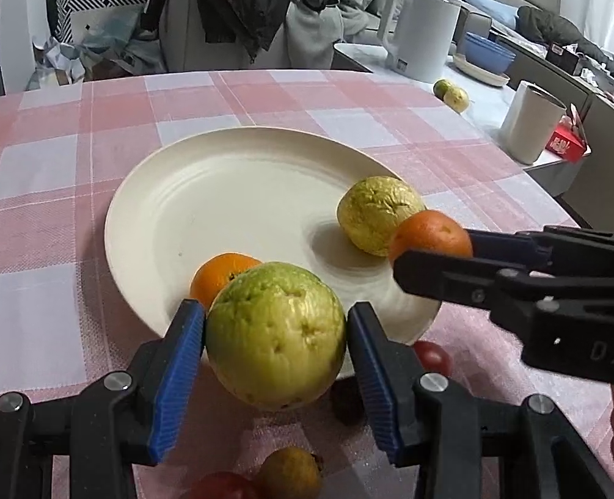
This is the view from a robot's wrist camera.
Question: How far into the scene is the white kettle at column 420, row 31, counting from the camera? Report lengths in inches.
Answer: 28.2 inches

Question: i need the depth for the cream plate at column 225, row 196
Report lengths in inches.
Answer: 9.4 inches

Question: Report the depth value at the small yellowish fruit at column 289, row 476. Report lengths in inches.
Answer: 4.7 inches

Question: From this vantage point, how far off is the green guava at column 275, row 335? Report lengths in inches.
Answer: 4.0 inches

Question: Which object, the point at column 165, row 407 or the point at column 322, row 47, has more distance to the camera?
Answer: The point at column 322, row 47

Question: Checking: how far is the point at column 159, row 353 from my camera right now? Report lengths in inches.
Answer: 3.3 inches

